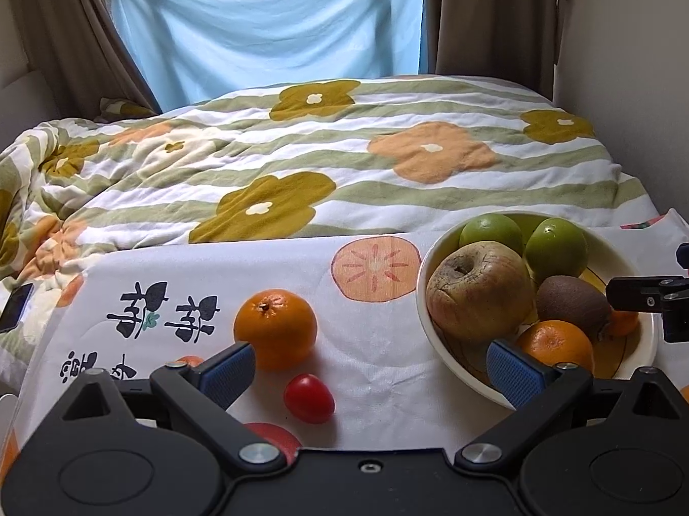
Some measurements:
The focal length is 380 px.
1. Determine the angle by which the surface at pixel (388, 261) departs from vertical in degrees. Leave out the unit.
89
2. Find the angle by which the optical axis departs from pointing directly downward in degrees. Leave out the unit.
46
